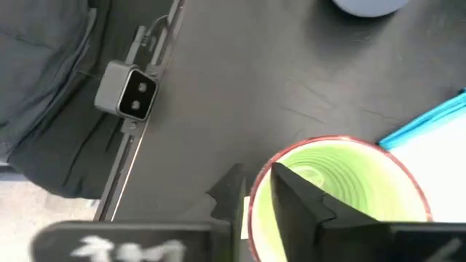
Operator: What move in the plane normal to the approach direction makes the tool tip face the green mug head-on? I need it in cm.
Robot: right: 6.2 cm, down: 1.3 cm
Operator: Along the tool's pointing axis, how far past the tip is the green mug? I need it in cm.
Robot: 1.9 cm
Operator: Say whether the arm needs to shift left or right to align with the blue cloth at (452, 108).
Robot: right
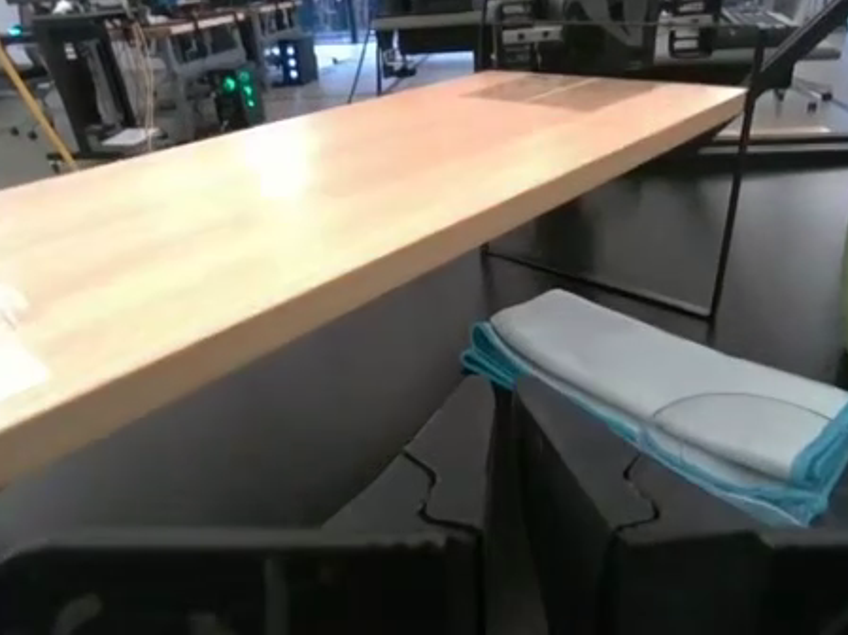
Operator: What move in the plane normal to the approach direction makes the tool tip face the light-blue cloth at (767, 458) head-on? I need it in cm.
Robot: right: 12.9 cm, down: 9.9 cm
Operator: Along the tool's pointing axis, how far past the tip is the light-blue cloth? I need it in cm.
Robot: 12.9 cm
